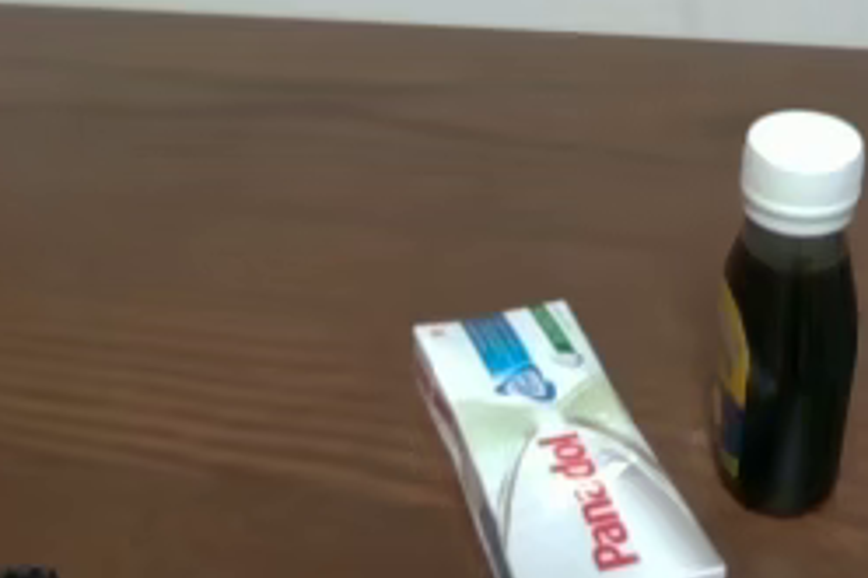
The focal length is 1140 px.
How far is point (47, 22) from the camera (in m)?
0.640
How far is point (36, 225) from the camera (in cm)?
45.6
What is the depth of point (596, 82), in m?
0.570
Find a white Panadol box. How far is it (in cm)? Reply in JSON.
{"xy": [596, 548], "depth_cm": 27.6}
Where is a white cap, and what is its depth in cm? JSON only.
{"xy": [806, 145], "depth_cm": 27.7}
